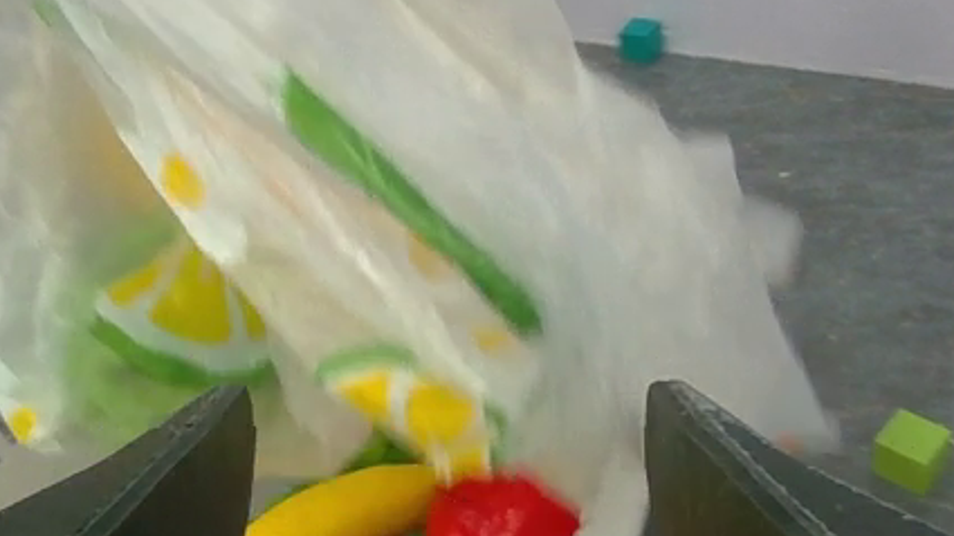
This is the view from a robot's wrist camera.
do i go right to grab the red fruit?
Yes.

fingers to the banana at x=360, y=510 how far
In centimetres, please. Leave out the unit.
29.9

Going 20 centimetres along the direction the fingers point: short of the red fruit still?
No.

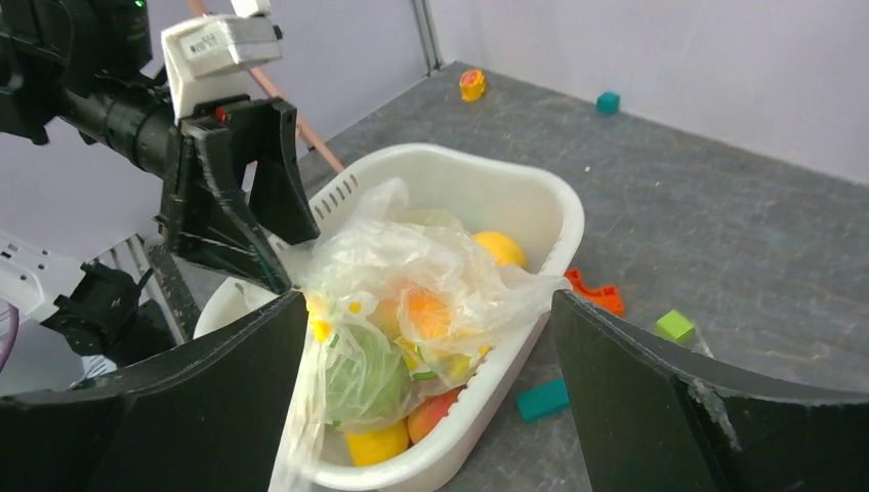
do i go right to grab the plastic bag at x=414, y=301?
No.

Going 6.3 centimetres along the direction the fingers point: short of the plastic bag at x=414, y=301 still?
Yes.

